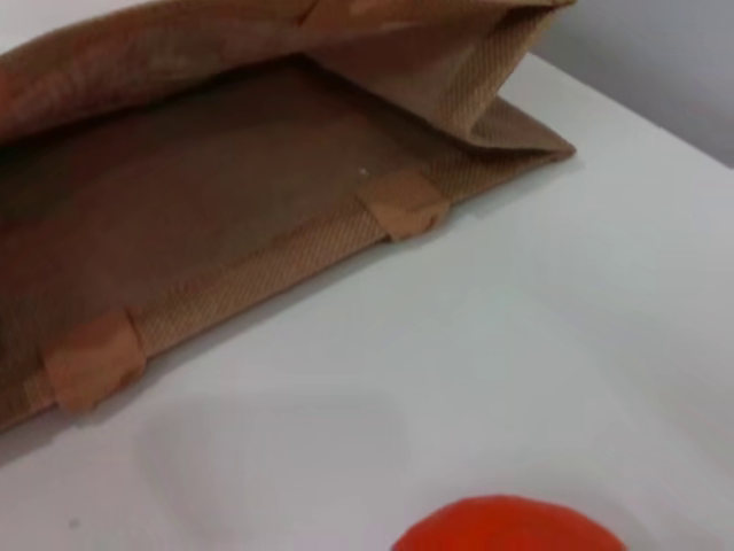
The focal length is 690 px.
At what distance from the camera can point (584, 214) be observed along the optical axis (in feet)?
1.149

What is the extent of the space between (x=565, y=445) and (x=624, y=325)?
6.6 centimetres

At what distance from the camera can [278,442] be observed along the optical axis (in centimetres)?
27.4

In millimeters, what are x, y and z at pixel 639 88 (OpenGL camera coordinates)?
(160, 114, -424)

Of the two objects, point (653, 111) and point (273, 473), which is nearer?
point (273, 473)

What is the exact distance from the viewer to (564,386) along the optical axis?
284mm

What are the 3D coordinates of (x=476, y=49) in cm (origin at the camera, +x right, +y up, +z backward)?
(4.9, 10.9, -33.6)

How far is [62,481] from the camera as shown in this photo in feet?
0.880

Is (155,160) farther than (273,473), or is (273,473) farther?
(155,160)

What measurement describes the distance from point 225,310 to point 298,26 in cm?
14.1

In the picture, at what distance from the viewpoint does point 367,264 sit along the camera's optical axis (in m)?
0.334

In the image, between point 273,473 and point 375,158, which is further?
point 375,158

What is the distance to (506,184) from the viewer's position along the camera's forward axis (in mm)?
369

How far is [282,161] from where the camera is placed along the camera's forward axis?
37.6 centimetres

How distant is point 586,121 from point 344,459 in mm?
247

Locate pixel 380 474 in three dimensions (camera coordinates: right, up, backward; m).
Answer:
(0.002, -0.075, -0.263)

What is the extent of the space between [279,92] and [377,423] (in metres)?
0.230

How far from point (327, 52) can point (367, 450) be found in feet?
0.774

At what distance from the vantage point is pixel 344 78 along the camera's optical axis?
42.8 centimetres

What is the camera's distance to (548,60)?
18.64 inches

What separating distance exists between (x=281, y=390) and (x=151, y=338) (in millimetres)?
62
